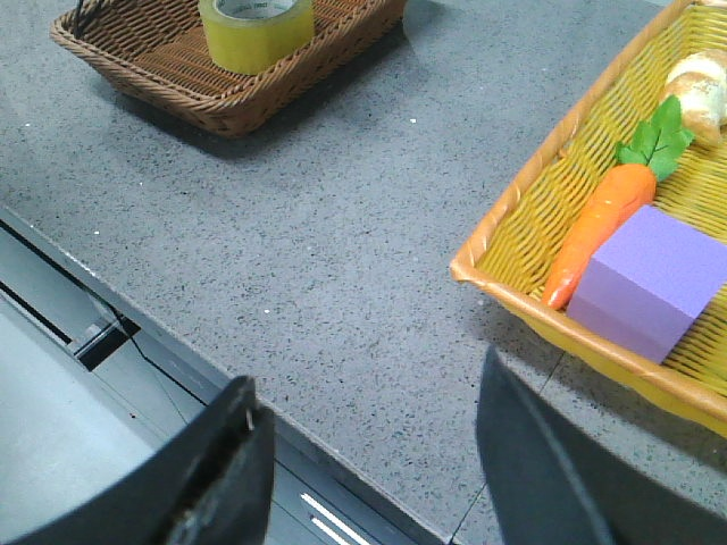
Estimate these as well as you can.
- How far apart are the fingertips and the yellow basket at column 506, row 258? No need to be exact.
- 250mm.
- In gripper coordinates, how is the croissant offset from the fingertips? No need to be exact.
- Right: 258mm, up: 48mm, forward: 365mm.
- How far are the fingers' ends from the purple block? No need to be exact.
- 246mm.
